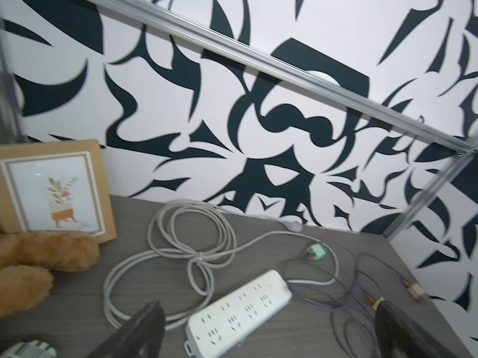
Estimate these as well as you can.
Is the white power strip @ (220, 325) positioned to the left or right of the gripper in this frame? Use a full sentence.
To grasp the white power strip @ (220, 325), the jaws have to slide left.
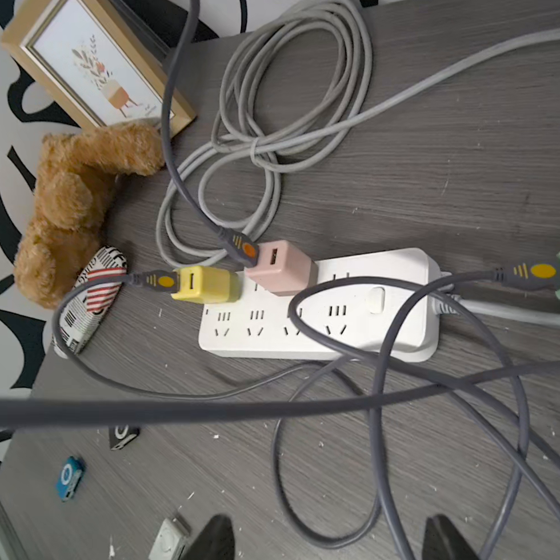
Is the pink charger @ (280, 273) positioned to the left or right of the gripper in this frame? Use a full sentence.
To grasp the pink charger @ (280, 273), the jaws have to slide left.
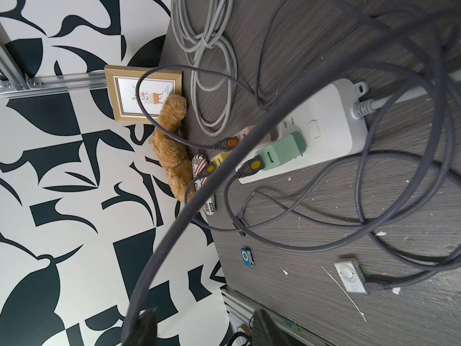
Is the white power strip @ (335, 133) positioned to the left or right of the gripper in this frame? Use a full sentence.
To grasp the white power strip @ (335, 133), the jaws have to slide right.
